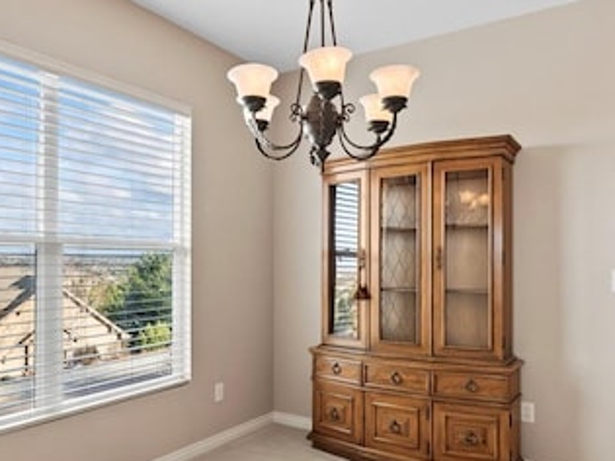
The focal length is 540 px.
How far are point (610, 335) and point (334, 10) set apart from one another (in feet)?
8.23

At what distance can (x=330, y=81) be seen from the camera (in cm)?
182

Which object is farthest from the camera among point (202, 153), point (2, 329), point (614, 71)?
point (202, 153)

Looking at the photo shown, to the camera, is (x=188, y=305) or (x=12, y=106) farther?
(x=188, y=305)

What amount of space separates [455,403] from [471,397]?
0.10 meters

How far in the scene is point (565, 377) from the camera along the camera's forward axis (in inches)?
126

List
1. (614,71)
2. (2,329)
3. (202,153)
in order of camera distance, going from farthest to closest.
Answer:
(202,153), (614,71), (2,329)

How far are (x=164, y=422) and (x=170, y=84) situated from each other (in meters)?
2.13

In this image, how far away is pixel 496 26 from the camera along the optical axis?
3.55m

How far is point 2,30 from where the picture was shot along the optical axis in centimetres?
259

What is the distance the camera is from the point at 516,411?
3.17 meters

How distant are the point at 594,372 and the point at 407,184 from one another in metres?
1.56

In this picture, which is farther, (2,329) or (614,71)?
(614,71)

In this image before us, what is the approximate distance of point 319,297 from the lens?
4126mm

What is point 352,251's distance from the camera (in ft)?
11.8

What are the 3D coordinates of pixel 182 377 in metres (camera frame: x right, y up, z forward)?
(-0.82, -0.97, 3.48)

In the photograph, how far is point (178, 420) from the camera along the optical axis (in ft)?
11.2

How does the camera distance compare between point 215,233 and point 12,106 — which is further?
point 215,233

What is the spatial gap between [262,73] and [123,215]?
1.63m

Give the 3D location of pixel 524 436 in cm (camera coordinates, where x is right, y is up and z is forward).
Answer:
(134, -128, 328)

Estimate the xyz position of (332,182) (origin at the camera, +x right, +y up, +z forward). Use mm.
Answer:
(172, 317, 3705)

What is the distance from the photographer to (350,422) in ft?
11.4

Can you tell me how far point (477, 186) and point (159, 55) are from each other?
2119mm
